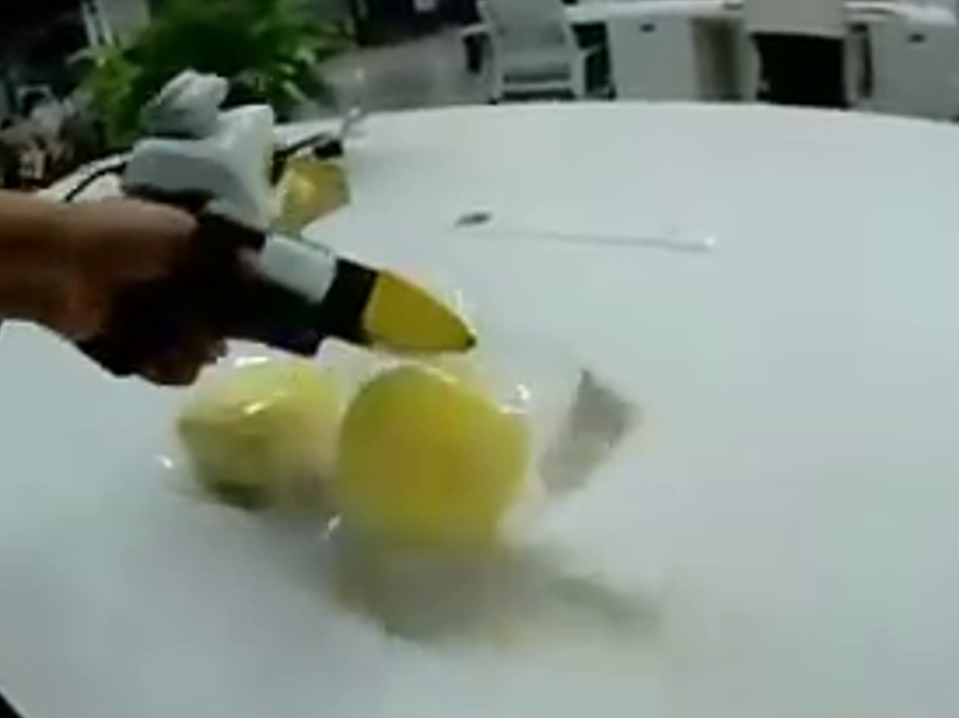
how far between the round yellow sample at (x=428, y=474) and the potted plant at (x=257, y=36)
In centimeters, please.
79.2
the round yellow sample at (x=428, y=474) how wide
In centimeters, please.
8.5
What distance is the potted plant at (x=257, y=36) from the camera at (centimeters)?
84.9
